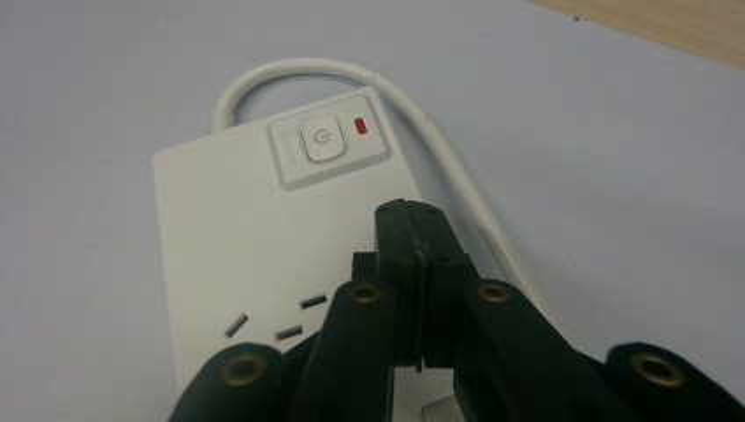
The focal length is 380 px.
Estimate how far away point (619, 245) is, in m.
0.14
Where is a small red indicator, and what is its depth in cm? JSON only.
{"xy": [357, 120], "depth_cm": 13.2}
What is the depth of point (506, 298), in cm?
7.0
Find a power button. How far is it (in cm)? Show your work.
Position in the image: (324, 145)
Edges: (304, 145), (340, 131)
Size in pixels = √((340 - 304)² + (145 - 131)²) = 39 px
Physical size ≈ 1.3 cm
Depth = focal length × physical size / size in pixels = 380 × 1.3 / 39 = 12.7 cm
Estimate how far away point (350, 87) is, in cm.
17.1
